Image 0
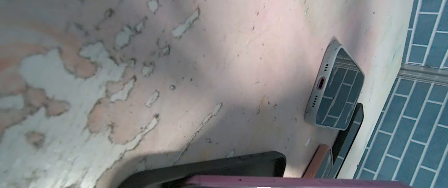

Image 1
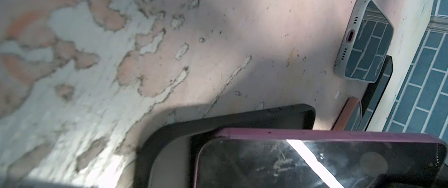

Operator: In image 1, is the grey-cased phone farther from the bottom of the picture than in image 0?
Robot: yes
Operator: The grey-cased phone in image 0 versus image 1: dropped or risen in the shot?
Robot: dropped
